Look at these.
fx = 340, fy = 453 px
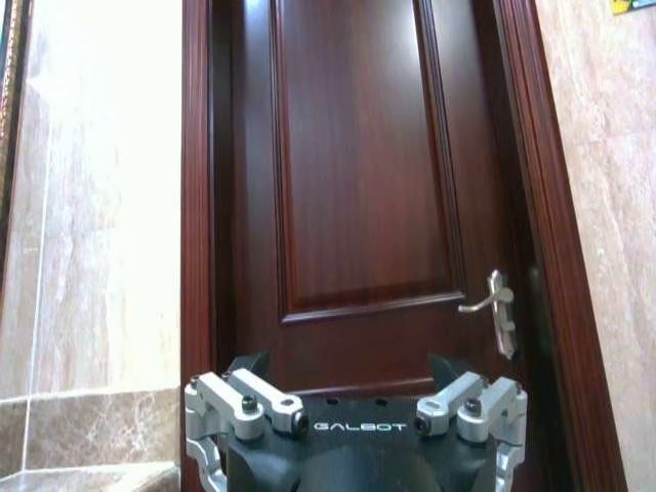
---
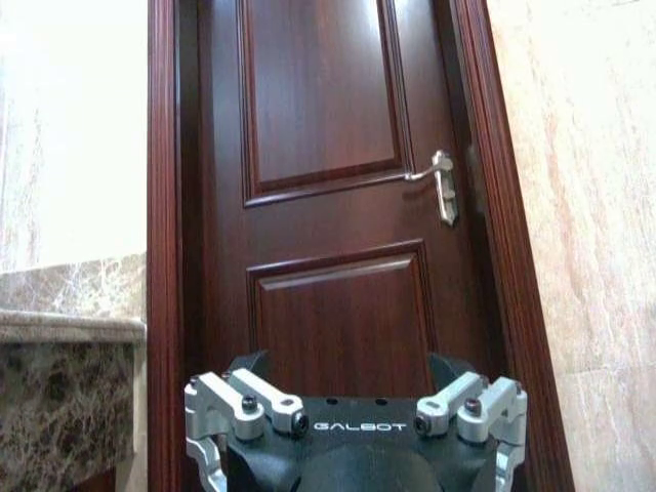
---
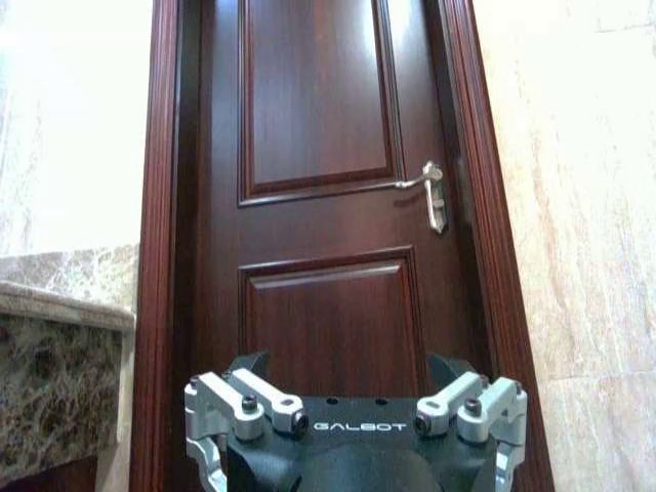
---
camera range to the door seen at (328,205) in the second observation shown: 33.9 inches
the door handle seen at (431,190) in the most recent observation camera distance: 33.8 inches
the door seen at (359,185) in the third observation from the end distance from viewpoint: 33.7 inches
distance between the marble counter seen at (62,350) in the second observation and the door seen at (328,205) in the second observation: 22.8 inches
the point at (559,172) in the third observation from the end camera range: 26.7 inches
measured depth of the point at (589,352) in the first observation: 24.1 inches
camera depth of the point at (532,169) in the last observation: 30.1 inches
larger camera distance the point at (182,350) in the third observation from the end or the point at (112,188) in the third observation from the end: the point at (112,188) in the third observation from the end
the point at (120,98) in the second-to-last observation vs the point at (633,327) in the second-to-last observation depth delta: 7.3 inches
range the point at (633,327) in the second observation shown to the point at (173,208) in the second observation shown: 39.2 inches
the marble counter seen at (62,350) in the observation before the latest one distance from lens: 21.5 inches
